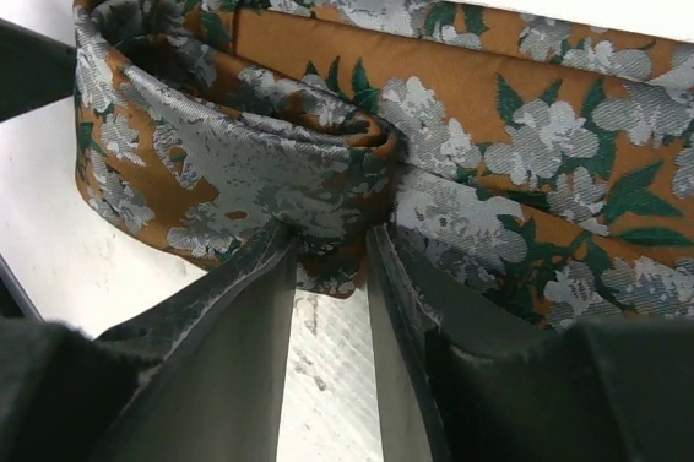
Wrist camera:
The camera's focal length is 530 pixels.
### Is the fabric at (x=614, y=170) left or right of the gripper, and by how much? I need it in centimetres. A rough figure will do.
right by 6 centimetres

